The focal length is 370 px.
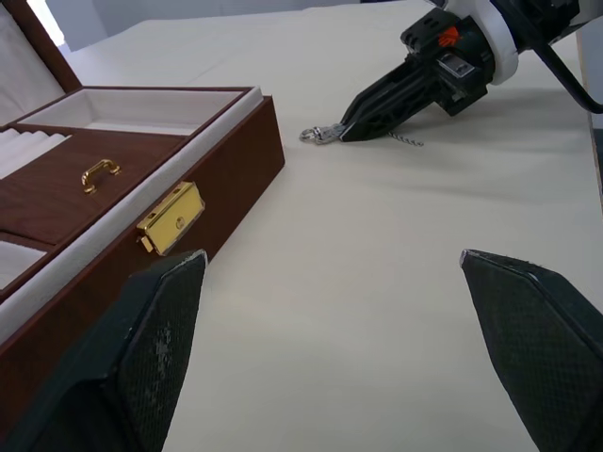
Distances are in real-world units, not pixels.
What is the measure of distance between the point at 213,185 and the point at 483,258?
0.142 meters

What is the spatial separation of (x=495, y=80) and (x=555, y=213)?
97mm

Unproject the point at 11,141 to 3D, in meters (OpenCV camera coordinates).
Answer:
(-0.187, -0.054, 0.235)

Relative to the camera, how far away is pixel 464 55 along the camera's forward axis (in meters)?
0.218

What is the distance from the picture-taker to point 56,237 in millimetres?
139

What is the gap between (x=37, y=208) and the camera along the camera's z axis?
15.9 cm

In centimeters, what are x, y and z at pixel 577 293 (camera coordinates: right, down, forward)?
(5.0, 1.2, 6.7)

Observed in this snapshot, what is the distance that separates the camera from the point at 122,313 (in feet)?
0.212

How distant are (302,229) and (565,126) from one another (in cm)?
18.5

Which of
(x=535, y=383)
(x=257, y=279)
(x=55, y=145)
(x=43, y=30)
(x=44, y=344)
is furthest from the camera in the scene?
(x=43, y=30)

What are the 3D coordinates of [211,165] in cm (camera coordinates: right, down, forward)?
(-4.7, -3.1, 19.2)

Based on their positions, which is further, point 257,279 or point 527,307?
point 257,279

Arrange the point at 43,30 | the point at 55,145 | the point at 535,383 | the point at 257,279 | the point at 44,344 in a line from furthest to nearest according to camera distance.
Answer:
the point at 43,30 > the point at 55,145 > the point at 257,279 > the point at 44,344 > the point at 535,383

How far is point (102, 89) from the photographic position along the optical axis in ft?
0.935

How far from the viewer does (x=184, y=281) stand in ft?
0.273

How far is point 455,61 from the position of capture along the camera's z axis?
218 mm

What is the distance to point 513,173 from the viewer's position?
0.690 ft

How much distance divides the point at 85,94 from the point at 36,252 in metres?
0.213

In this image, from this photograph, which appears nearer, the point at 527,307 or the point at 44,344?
the point at 527,307

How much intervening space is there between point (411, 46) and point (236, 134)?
12.6 cm

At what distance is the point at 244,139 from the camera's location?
0.706ft

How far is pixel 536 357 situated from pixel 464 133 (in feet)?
0.699

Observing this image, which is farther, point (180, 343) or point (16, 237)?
point (16, 237)
